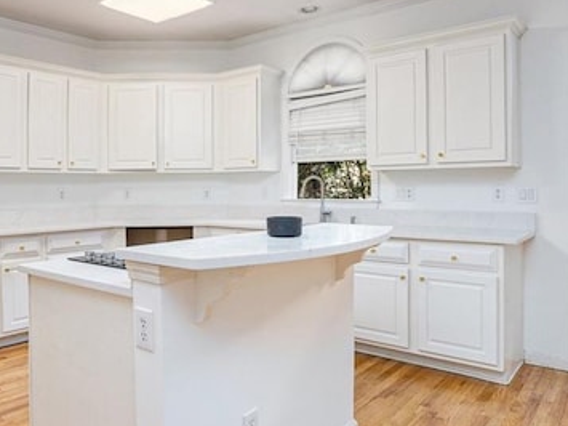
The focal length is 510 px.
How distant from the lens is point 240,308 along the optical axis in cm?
179

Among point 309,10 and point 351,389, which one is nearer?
point 351,389

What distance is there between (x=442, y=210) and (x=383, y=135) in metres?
0.73

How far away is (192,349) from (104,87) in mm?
3753

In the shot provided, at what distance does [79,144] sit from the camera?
4.47 m

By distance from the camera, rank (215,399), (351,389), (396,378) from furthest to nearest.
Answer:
(396,378) > (351,389) > (215,399)

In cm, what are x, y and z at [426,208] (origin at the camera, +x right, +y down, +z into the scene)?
(108, -3, 417)

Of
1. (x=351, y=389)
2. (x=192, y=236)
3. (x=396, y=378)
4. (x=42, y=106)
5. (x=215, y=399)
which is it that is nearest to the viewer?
(x=215, y=399)

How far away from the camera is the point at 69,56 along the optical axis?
478 centimetres

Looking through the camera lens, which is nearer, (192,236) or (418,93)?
(418,93)

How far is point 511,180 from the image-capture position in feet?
12.6

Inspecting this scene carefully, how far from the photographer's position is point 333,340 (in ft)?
7.76

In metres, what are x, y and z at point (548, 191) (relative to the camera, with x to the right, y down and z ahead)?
(1.75, -0.14, 3.72)

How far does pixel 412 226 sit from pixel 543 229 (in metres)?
0.85

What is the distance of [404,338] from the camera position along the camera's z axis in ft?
11.9

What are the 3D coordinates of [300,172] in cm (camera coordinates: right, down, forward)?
(13, -39, 491)

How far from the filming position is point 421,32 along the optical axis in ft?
13.8

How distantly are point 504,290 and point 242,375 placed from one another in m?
2.15

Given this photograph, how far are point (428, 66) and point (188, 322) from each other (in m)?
2.99

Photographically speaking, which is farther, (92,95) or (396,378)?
(92,95)

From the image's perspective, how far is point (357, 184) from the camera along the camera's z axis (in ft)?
15.0

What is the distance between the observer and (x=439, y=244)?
11.5 feet

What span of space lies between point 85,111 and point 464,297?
3488mm
